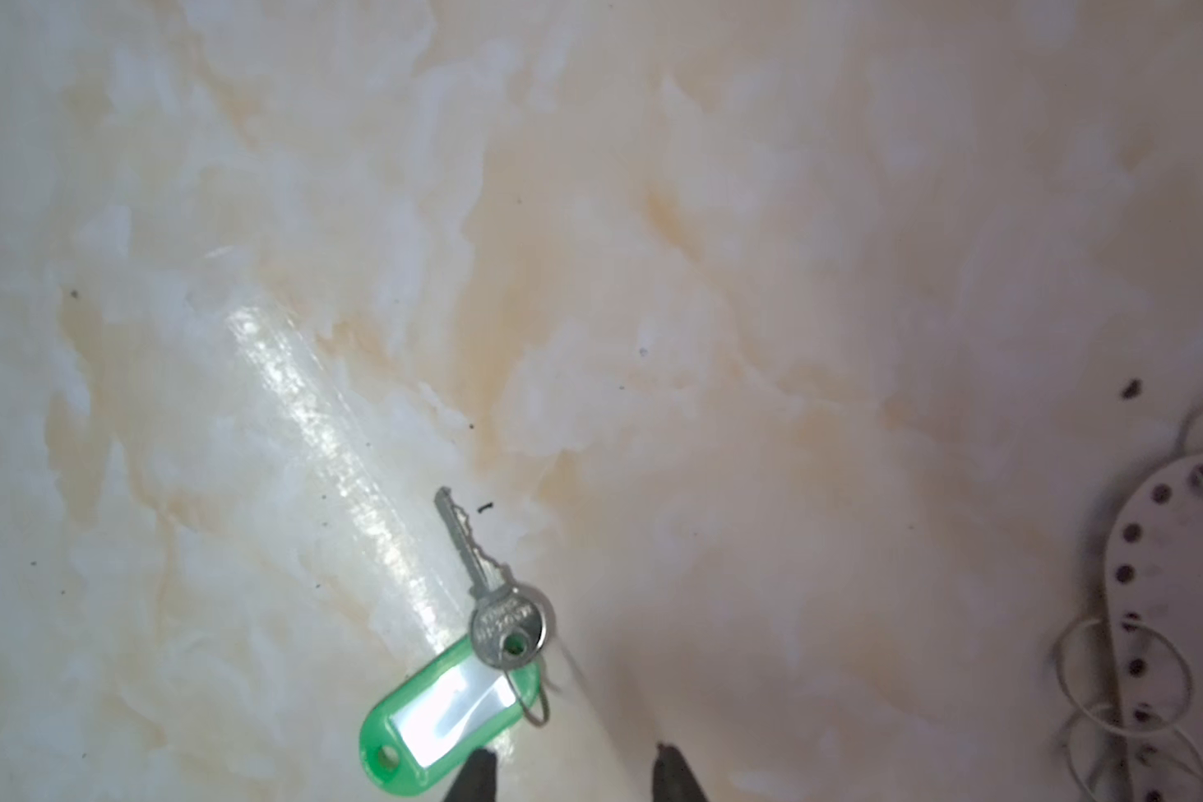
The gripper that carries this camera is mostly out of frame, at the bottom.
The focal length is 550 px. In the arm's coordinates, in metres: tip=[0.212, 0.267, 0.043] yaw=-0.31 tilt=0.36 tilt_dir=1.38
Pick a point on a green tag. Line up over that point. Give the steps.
Green tag: at (452, 706)
Where the gripper would land: (571, 675)
Error right in the picture ~ -0.028 m
Error up in the picture ~ -0.007 m
Picture right, in the arm's axes = (cos(yaw), sin(yaw)) = (cos(-0.31), sin(-0.31)) = (0.952, -0.305)
Picture up, in the arm's axes = (-sin(yaw), cos(yaw)) = (0.305, 0.952)
Move = error right * picture right + error up * picture up = -0.028 * (0.952, -0.305) + (-0.007) * (0.305, 0.952) = (-0.029, 0.002) m
New position = tip + move = (0.212, 0.267) + (-0.029, 0.002) = (0.183, 0.269) m
Distance to move = sqrt((-0.029)**2 + 0.002**2) = 0.029 m
Lined up already (within 0.02 m)? 0.029 >= 0.02, so no
